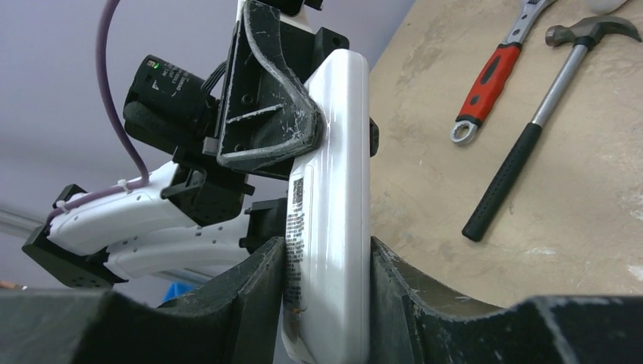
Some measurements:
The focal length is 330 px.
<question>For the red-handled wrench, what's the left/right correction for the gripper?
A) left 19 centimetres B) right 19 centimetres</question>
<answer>B</answer>
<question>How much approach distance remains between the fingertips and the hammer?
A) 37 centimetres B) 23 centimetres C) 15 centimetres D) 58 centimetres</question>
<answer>B</answer>
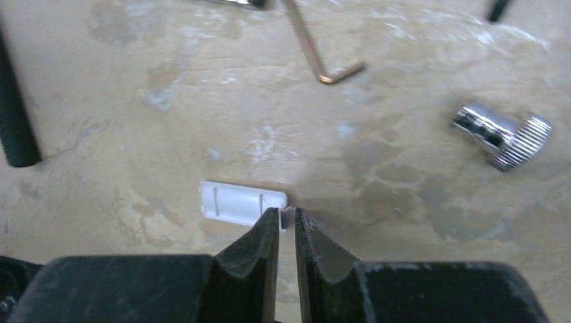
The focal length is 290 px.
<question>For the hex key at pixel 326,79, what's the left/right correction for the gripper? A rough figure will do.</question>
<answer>right 2 centimetres</answer>
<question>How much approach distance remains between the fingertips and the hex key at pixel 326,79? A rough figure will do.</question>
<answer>4 centimetres</answer>
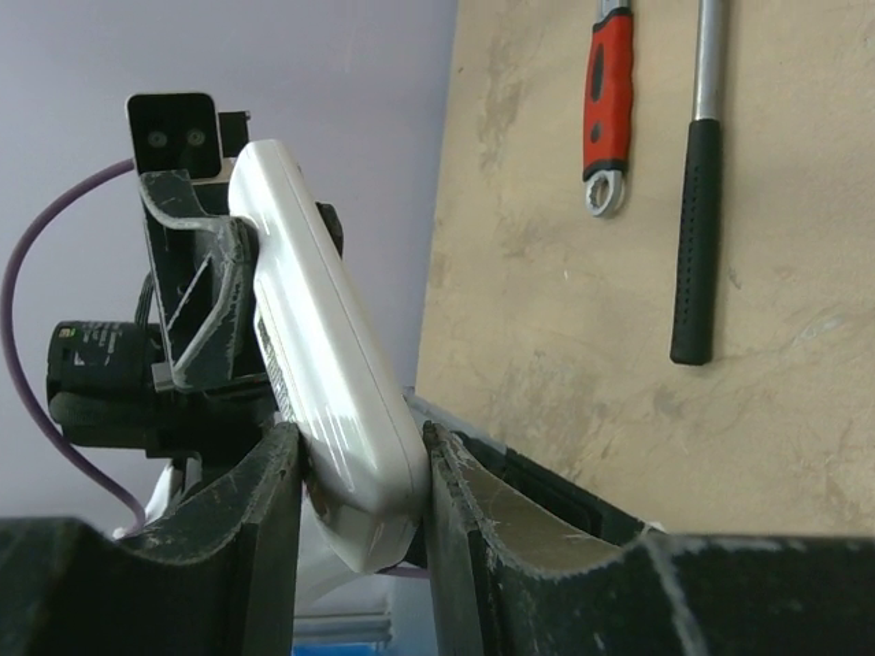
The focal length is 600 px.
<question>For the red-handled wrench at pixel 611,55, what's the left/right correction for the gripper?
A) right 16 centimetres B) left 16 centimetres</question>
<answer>A</answer>
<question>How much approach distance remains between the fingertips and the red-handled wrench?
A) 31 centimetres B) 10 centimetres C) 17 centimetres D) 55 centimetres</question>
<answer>A</answer>
